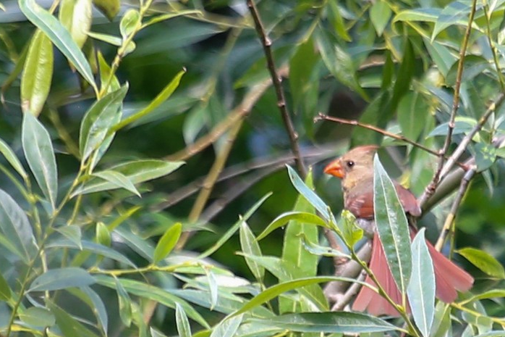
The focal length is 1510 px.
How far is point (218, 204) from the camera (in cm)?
170.7
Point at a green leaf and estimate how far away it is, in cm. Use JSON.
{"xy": [392, 225], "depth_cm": 98.8}
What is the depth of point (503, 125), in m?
1.205
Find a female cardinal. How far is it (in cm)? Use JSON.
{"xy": [378, 261], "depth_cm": 139.8}
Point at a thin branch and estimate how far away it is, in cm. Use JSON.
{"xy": [376, 130], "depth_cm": 124.8}
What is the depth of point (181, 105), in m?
1.507
